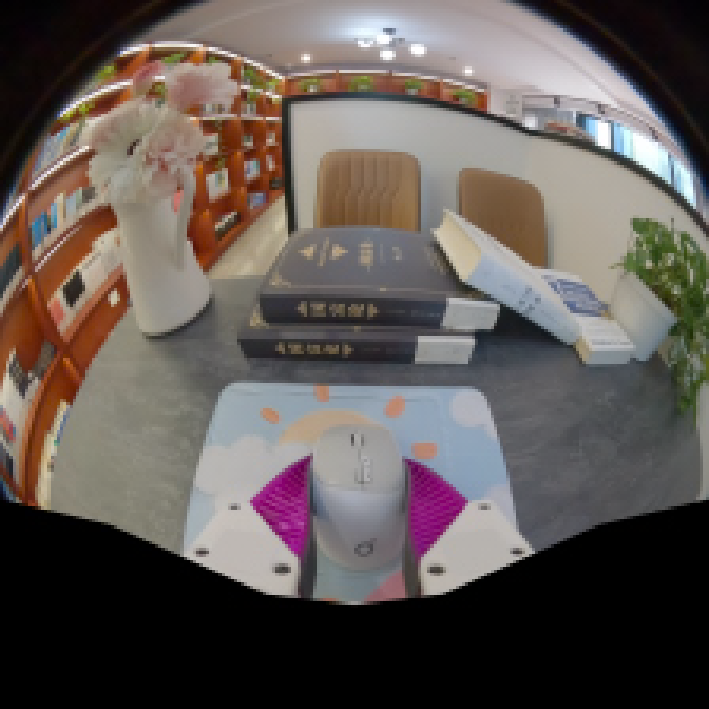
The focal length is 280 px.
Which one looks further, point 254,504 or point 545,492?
point 545,492

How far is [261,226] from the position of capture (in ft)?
9.58

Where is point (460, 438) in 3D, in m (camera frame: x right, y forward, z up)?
(0.088, 0.212, -0.070)

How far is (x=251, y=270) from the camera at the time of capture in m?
2.14

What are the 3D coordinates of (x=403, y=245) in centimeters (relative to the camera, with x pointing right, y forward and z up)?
(5.9, 31.8, 13.3)

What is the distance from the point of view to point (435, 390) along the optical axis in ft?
0.81

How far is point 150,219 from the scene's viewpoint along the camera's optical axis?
212mm

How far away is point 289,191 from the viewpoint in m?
1.08

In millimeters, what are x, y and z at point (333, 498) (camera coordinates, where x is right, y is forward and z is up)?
(-9, 112, -65)

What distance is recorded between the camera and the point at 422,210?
3.685ft

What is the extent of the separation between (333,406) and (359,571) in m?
0.14

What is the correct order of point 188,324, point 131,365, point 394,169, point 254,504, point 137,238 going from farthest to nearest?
point 394,169
point 188,324
point 131,365
point 137,238
point 254,504

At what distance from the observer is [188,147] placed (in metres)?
0.16

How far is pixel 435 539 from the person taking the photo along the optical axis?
0.247ft

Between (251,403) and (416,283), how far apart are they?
0.629 ft

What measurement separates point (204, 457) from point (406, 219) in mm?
1056

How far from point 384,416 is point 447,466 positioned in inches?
2.69

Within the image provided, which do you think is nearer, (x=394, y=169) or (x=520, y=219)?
(x=520, y=219)

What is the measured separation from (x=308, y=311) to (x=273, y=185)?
415.3 centimetres

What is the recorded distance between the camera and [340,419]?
22.7 centimetres

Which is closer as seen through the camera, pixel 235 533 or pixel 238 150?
pixel 235 533

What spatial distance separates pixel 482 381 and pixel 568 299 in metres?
0.24

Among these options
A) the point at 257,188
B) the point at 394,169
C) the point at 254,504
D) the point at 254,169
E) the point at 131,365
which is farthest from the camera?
the point at 257,188
